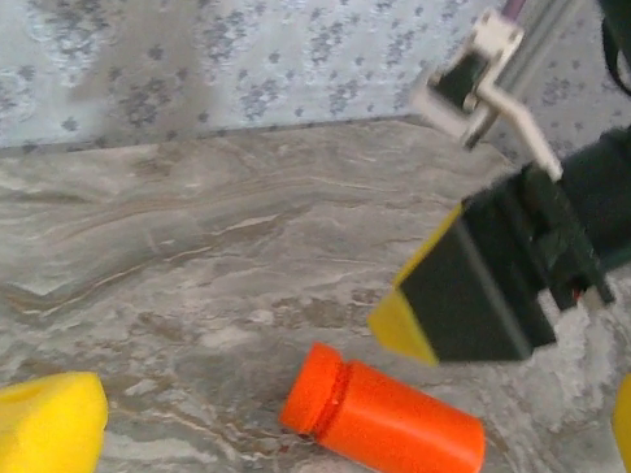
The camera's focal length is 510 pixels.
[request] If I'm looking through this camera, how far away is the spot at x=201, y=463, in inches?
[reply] Around 11.1 in
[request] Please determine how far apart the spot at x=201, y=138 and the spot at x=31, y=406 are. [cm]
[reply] Around 42.2 cm
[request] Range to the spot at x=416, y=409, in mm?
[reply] Around 292 mm
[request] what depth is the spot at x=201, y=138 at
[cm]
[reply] Around 48.1 cm
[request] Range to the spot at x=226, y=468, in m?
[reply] Around 0.286 m
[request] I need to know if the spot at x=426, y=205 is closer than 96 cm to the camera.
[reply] Yes
